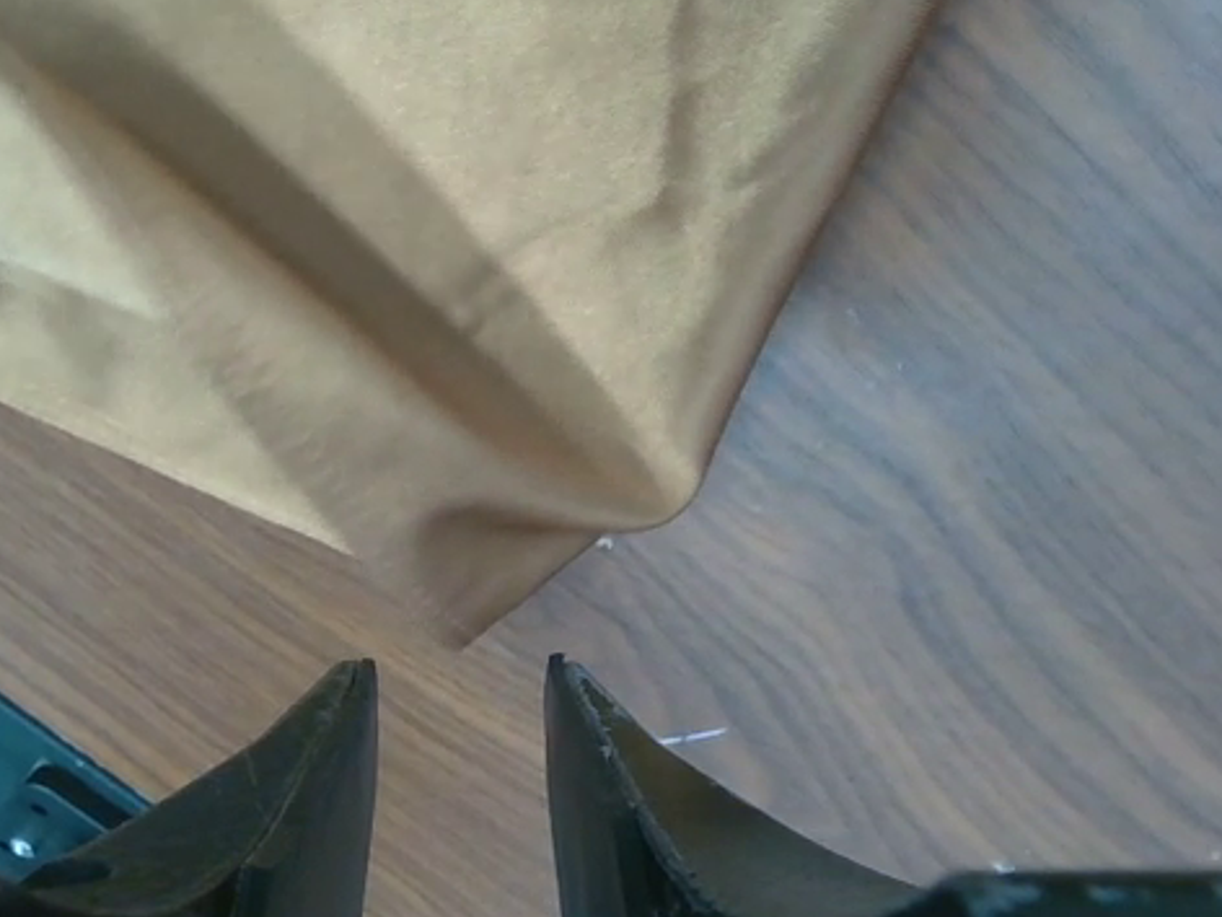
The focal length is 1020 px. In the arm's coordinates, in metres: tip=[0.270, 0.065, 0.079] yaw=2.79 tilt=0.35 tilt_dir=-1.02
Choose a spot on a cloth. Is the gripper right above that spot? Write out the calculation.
Cloth: pixel (397, 229)
Going straight down, the gripper lands at: (541, 476)
Error right in the picture ≈ -0.031 m
Error up in the picture ≈ 0.040 m
Picture right, in the arm's axes = (cos(yaw), sin(yaw)) = (cos(2.79), sin(2.79)) = (-0.939, 0.344)
Picture up, in the arm's axes = (-sin(yaw), cos(yaw)) = (-0.344, -0.939)
Move = error right × picture right + error up × picture up = -0.031 × (-0.939, 0.344) + 0.040 × (-0.344, -0.939) = (0.015, -0.048) m
New position = tip + move = (0.270, 0.065) + (0.015, -0.048) = (0.285, 0.017) m
Distance to move = √(0.015² + (-0.048)²) = 0.050 m
Lined up (within 0.02 m)? 0.050 ≥ 0.02, so no
